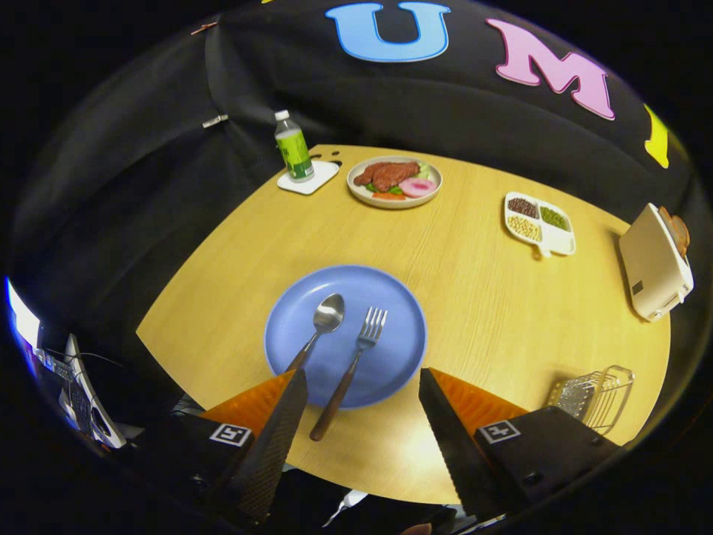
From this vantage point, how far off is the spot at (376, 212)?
45.3 cm.
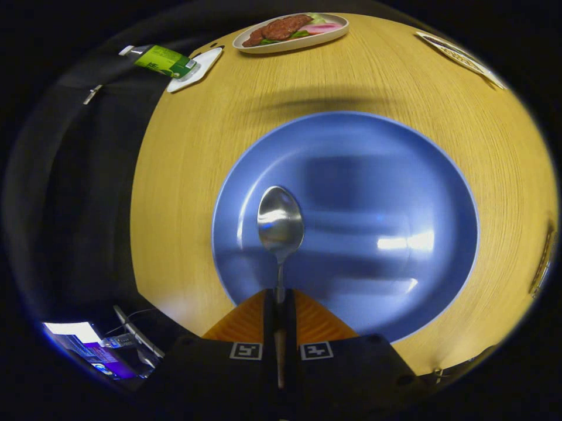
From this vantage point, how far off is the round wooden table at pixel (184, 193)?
23.7 cm.
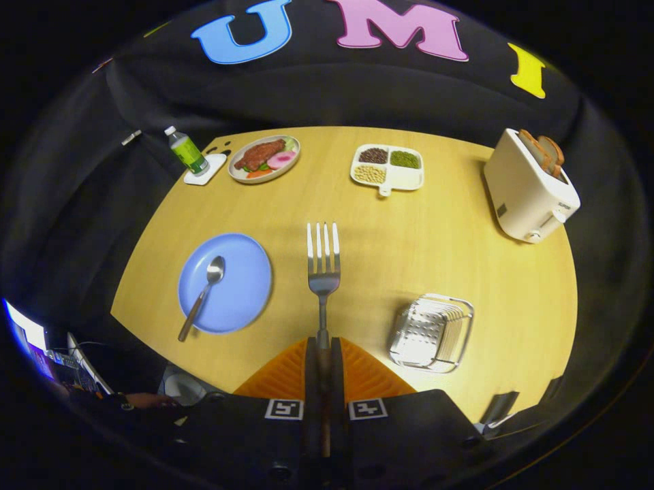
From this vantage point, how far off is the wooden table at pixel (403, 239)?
37.1 cm.
